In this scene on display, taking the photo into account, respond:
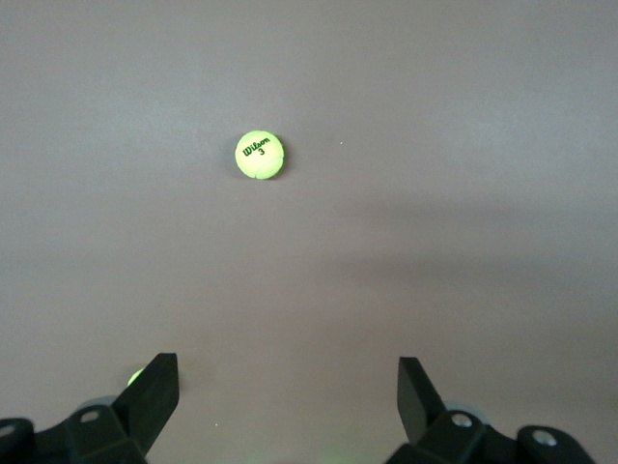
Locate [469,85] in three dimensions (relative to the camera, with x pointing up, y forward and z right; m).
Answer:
(0.225, 0.556, 0.236)

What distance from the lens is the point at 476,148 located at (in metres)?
0.575

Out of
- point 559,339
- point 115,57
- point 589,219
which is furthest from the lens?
point 559,339

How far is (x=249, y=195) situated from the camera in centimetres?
58.4

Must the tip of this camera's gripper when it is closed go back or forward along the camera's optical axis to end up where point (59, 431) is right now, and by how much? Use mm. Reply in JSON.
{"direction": "back", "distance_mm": 59}

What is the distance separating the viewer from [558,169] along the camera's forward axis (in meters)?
0.583

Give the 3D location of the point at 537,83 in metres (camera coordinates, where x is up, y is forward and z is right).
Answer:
(0.229, 0.557, 0.339)

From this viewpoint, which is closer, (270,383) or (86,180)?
(86,180)

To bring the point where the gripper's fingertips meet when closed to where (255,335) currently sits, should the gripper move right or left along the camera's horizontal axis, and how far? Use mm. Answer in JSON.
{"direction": "left", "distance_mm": 85}

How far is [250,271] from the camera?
60.7 cm

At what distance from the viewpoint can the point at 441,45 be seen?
1.789ft

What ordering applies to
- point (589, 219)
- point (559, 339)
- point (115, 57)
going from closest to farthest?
point (115, 57)
point (589, 219)
point (559, 339)

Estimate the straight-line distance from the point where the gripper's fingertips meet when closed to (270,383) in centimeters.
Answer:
52.2

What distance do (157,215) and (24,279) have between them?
0.250 meters

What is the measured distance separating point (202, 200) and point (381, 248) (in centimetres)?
29.4

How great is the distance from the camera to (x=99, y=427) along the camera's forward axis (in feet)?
0.350

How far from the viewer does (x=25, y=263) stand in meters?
0.599

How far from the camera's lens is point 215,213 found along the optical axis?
588mm

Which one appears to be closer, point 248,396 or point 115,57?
point 115,57

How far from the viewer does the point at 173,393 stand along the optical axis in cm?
15.1

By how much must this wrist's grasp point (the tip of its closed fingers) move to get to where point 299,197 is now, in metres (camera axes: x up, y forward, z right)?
(0.122, 0.421, -0.009)

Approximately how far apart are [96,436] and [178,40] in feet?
1.868

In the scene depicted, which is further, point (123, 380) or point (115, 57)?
point (123, 380)

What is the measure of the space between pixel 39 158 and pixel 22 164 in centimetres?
2.8

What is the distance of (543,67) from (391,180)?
278 millimetres

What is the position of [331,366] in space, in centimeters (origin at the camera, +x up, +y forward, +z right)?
(-22.4, 64.1, 3.4)

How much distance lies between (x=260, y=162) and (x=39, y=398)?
0.572 meters
